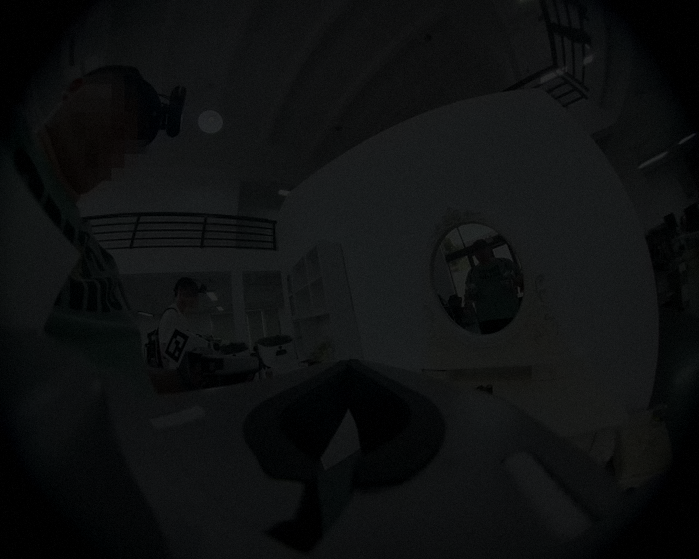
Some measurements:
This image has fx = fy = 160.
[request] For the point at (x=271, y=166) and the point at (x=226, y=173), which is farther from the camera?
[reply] The point at (x=271, y=166).
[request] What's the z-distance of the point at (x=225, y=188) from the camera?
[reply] 3.13 meters.
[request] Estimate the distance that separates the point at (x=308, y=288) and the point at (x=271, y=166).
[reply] 4.43 meters.
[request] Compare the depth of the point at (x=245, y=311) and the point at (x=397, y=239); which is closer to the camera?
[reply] The point at (x=397, y=239).
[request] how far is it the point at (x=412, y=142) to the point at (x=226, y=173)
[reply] 4.56 meters.
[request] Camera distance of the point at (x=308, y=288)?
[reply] 1.64 meters.
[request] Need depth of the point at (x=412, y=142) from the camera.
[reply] 0.90 meters.
